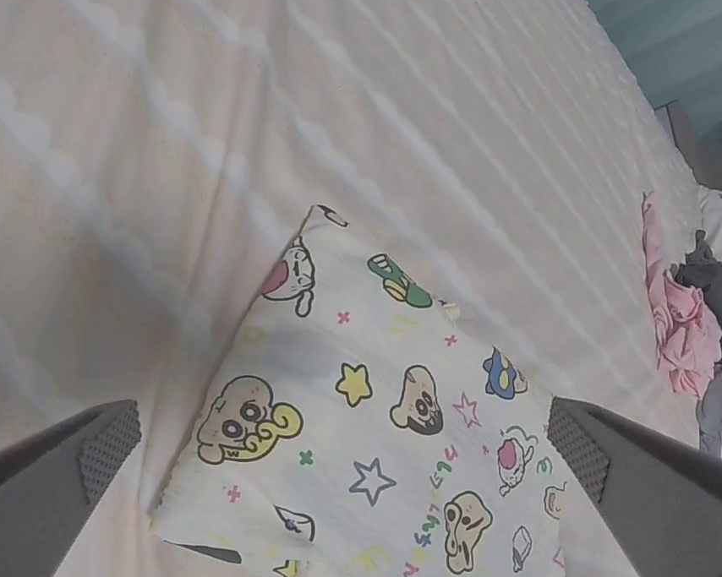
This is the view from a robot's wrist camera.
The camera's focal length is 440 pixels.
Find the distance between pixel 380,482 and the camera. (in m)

0.232m

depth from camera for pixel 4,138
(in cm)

16.2cm

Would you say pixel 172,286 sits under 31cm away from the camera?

yes

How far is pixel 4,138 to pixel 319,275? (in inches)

7.1in

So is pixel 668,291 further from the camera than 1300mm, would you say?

no

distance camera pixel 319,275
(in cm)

25.1cm

